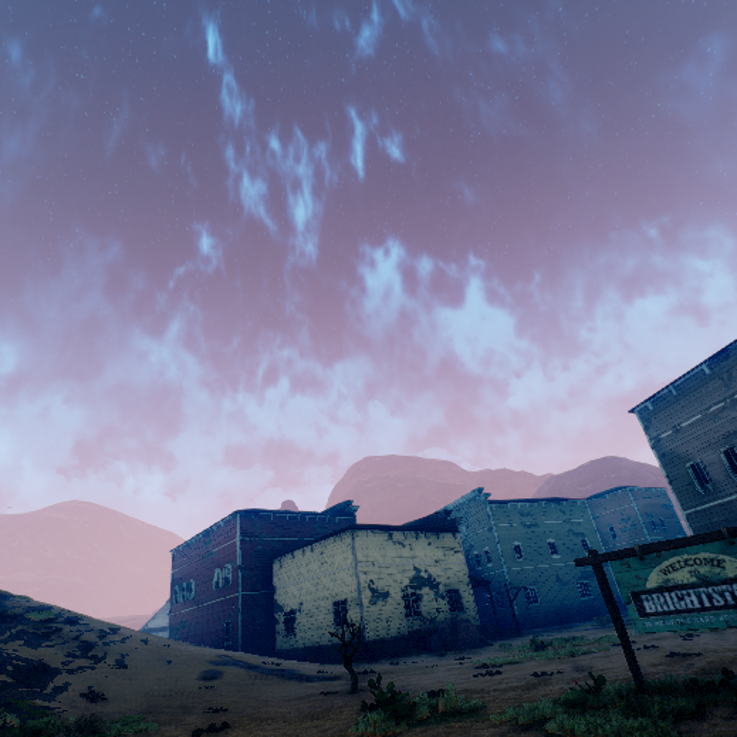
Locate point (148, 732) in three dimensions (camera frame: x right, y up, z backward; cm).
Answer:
(-494, -817, -928)

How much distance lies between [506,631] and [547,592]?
41.1 ft

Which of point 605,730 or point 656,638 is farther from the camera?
point 656,638

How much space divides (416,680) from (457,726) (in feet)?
21.8

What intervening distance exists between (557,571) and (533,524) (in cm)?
460

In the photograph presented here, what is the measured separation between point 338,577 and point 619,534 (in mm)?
45548

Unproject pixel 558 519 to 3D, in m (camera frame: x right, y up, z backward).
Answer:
(19.06, -15.62, -46.74)

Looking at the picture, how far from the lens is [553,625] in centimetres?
4057

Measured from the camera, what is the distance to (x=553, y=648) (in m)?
17.8

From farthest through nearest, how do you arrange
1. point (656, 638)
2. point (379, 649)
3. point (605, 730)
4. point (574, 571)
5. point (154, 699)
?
point (574, 571)
point (379, 649)
point (656, 638)
point (154, 699)
point (605, 730)

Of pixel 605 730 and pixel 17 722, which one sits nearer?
pixel 605 730

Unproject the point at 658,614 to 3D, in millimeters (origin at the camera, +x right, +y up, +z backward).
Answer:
(4599, -3989, -7390)

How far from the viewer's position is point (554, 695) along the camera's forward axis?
843cm

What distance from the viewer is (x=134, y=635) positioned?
59.8ft

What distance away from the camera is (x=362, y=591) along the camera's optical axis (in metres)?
25.7

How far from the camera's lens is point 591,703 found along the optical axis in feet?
23.0

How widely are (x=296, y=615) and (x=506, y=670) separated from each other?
21.0 m

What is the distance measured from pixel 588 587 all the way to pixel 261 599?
31134mm

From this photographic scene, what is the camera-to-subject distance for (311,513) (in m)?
39.8

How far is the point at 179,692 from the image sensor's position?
42.7ft

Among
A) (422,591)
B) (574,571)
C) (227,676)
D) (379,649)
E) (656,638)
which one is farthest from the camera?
(574,571)

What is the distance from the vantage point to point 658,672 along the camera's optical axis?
31.5 ft
